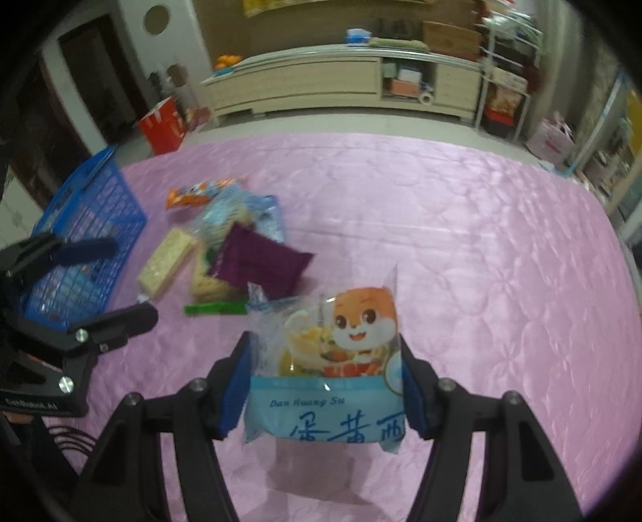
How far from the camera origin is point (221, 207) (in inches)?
8.74

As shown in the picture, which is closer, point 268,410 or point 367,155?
point 268,410

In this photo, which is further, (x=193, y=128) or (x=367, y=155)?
(x=193, y=128)

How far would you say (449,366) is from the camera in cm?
15.9

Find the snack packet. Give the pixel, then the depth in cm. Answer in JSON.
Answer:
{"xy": [325, 386], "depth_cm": 9.0}

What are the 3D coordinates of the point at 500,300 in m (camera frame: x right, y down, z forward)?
(0.160, 0.025, 0.176)

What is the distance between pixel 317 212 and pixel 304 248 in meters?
0.048

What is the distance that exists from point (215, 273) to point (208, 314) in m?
0.050

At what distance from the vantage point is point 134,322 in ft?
0.325

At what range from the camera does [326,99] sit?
3.938 feet

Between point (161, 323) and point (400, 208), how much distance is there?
0.273m

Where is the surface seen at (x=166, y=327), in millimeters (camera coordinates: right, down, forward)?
(-153, 54, 203)

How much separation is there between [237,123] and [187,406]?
176.3 cm

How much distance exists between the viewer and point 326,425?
84 millimetres

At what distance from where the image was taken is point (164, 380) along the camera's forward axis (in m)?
0.176

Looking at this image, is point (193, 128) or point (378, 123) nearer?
point (378, 123)

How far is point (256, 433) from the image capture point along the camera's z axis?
87 mm

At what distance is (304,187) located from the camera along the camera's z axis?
0.274 meters
